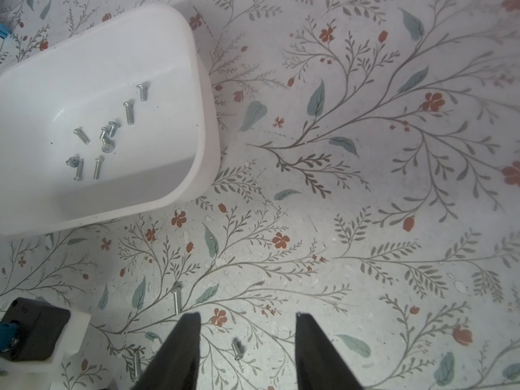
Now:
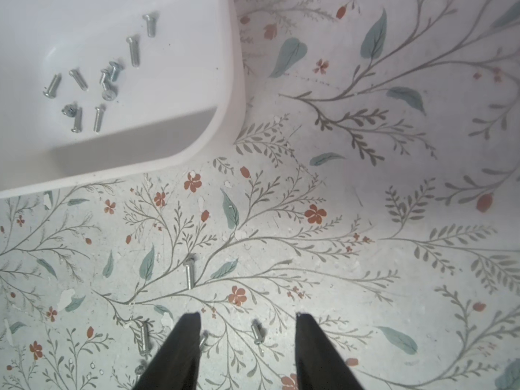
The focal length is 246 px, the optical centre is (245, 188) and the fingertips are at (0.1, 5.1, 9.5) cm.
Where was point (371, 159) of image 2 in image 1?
[321, 193]
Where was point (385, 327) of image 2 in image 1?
[343, 335]
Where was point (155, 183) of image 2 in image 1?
[146, 221]
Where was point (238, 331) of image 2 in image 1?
[220, 350]
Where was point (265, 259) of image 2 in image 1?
[242, 282]
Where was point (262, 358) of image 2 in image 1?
[243, 374]
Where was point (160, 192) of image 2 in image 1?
[150, 228]
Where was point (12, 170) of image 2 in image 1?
[21, 215]
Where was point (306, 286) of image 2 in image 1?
[277, 303]
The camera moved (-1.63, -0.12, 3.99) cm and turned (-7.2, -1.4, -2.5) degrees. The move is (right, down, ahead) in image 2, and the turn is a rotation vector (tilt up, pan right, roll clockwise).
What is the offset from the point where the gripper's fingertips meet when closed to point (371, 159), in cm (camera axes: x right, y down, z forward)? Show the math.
Same point in image 1: (321, 193)
Lens distortion: small
With the camera's turn undone = (321, 193) rotated by (7.2, 1.4, 2.5) degrees = (328, 165)
Parallax in x = 328 - 371 = -43 px
Pixels from centre = 328 - 245 = 83 px
Depth = (focal length * move right - pixels from centre * move ahead) / parallax = (246 * (-1.63) - 83 * 3.99) / (-43) = (-400.98 - 331.17) / (-43) = -732.15 / (-43) = 17.0 cm
Right of the camera = (x - centre x) * depth / focal length = (371 - 245) * 17.0 / 246 = 8.7 cm
Down from the camera = (y - centre y) * depth / focal length = (159 - 188) * 17.0 / 246 = -2.0 cm
Offset = (right, down, depth) - fingertips = (8.7, -2.0, 17.0) - (0.1, 5.1, 9.5) = (8.6, -7.1, 7.5) cm
Between the fingers? no
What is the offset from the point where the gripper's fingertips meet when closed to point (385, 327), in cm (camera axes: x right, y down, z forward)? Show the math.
Same point in image 1: (343, 335)
Lens distortion: small
With the camera's turn undone = (343, 335) rotated by (7.2, 1.4, 2.5) degrees = (338, 301)
Parallax in x = 338 - 385 = -47 px
Pixels from centre = 338 - 245 = 93 px
Depth = (focal length * move right - pixels from centre * move ahead) / parallax = (246 * (-1.63) - 93 * 3.99) / (-47) = (-400.98 - 371.07) / (-47) = -772.05 / (-47) = 16.4 cm
Right of the camera ≈ 9.3 cm
Down from the camera ≈ 8.6 cm
Offset = (right, down, depth) - fingertips = (9.3, 8.6, 16.4) - (0.1, 5.1, 9.5) = (9.2, 3.5, 6.9) cm
Between the fingers? no
